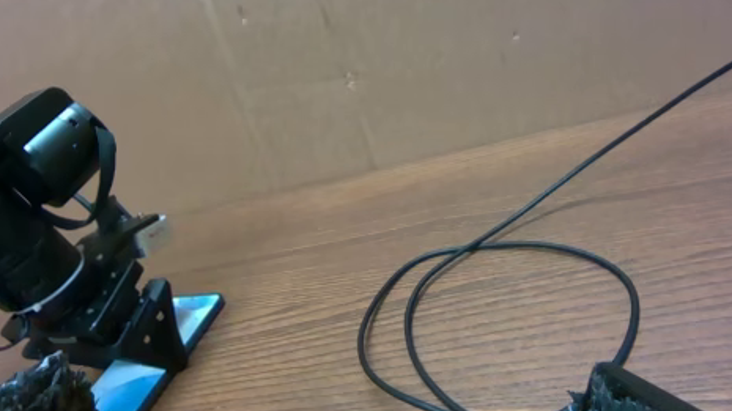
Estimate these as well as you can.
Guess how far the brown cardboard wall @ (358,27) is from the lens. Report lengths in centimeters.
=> 57.3 centimeters
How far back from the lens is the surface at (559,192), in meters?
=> 0.466 meters
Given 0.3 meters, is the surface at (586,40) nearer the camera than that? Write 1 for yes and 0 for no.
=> 0
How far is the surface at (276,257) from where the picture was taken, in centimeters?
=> 52.8 centimeters
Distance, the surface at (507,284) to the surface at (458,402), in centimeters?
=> 10.8 centimeters
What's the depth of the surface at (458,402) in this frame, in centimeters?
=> 30.6 centimeters
